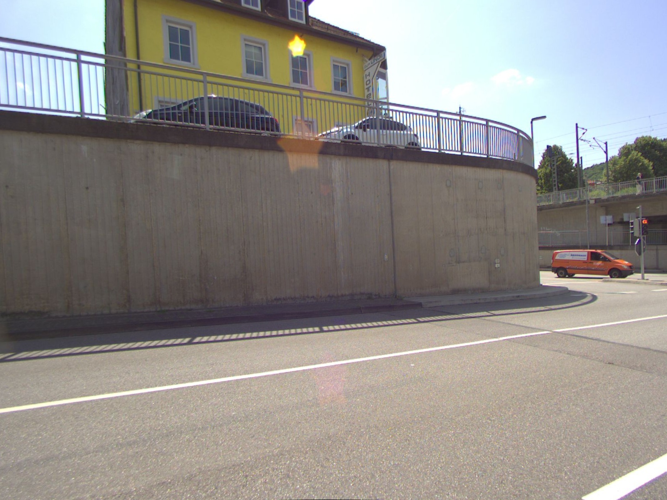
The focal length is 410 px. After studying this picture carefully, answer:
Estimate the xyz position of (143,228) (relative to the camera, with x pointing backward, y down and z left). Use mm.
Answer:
(-8555, -433, 3970)

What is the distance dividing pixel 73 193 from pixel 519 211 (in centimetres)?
1454

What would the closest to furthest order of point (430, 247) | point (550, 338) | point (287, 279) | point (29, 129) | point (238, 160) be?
point (550, 338)
point (29, 129)
point (238, 160)
point (287, 279)
point (430, 247)

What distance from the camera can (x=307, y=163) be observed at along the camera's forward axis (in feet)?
34.6

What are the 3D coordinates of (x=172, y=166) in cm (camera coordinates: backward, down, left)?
(-884, -174, 347)

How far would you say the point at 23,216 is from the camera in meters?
7.51

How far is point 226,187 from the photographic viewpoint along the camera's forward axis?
31.1ft

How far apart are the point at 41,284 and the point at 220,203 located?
3.73 metres

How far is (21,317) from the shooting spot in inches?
292

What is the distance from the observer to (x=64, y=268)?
25.8ft

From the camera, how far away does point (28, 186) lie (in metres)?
7.57

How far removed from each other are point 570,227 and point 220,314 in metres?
41.4

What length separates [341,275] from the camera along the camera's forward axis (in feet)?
36.4

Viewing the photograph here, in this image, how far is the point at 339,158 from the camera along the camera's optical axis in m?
11.1

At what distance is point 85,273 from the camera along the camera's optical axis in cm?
802

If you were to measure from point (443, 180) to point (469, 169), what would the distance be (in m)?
1.29

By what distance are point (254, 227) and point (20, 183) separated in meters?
4.54

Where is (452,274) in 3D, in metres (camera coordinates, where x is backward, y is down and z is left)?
(-13.35, 0.77, -3.85)

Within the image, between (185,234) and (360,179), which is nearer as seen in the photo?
(185,234)

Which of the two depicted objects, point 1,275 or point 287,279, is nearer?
point 1,275

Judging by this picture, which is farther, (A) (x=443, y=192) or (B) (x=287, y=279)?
(A) (x=443, y=192)

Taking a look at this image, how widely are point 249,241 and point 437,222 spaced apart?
6.18 metres

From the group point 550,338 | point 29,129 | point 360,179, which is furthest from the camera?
point 360,179
